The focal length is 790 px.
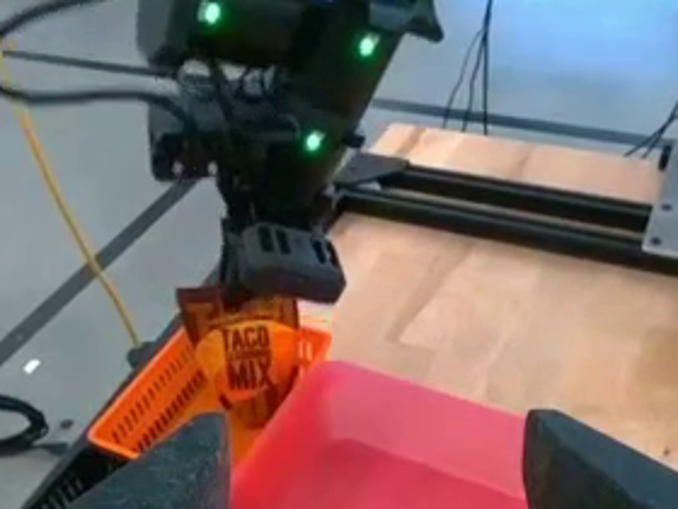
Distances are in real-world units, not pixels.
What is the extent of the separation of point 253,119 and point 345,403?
21.9cm

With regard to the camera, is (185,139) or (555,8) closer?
(185,139)

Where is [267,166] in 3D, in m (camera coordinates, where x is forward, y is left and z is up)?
(0.431, 0.040, 0.048)

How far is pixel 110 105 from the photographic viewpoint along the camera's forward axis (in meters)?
2.997

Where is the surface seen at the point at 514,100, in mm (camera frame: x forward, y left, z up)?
(2725, -590, 518)

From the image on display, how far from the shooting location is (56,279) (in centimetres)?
213.4

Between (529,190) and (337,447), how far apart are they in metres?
0.338

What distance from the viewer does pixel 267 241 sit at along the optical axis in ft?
1.352

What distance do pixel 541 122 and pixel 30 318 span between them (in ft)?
5.493

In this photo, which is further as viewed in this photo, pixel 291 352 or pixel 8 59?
pixel 8 59

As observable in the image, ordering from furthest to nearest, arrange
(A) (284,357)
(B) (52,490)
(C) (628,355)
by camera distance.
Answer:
(C) (628,355), (A) (284,357), (B) (52,490)

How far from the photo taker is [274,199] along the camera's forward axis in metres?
0.443

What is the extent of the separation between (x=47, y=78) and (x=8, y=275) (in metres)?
1.374

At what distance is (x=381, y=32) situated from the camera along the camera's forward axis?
1.298ft

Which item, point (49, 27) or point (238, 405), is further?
point (49, 27)

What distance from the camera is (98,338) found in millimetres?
1920

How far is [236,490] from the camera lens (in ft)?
1.531

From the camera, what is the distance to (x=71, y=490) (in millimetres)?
491

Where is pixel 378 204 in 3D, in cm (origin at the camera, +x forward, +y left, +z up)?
(77.1, -3.7, 4.7)

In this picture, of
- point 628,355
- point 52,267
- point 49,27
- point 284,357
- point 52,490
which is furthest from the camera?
point 49,27

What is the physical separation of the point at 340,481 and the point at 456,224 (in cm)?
30.1

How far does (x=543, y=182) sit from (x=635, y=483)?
739mm

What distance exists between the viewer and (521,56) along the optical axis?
9.796 ft
